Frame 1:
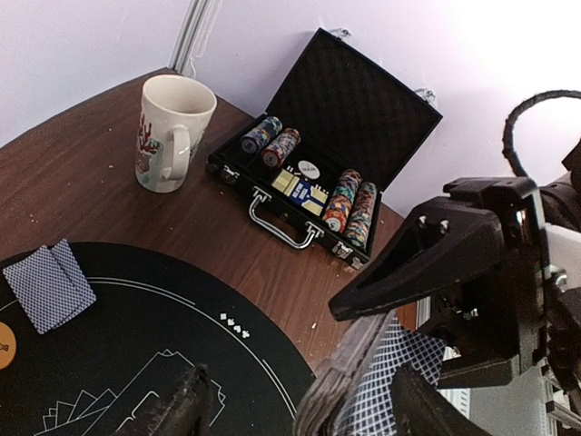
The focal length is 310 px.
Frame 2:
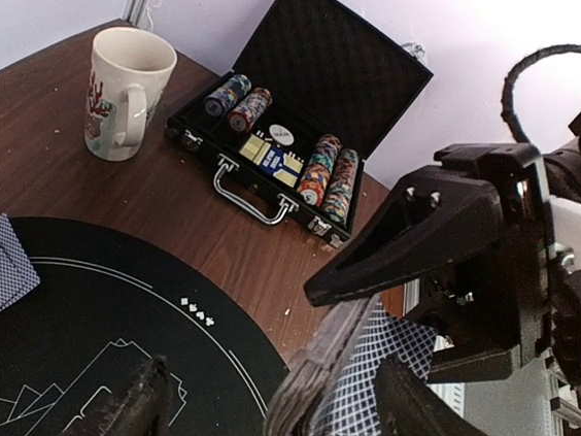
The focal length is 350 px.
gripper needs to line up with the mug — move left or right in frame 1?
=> left
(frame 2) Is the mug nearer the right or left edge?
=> left
